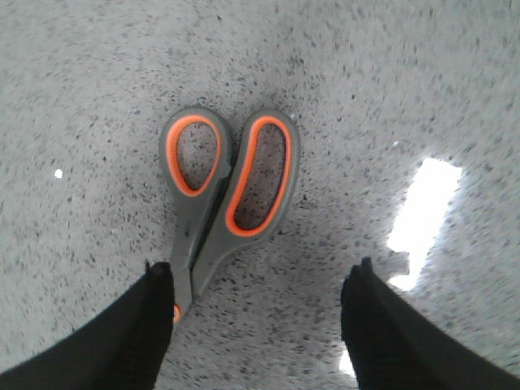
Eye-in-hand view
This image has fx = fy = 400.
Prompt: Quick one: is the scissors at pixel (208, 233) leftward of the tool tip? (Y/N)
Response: Y

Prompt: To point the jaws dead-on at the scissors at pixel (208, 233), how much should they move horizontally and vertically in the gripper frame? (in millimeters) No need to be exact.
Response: left by 26mm; down by 31mm

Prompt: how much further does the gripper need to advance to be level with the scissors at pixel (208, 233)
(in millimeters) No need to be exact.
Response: 93mm

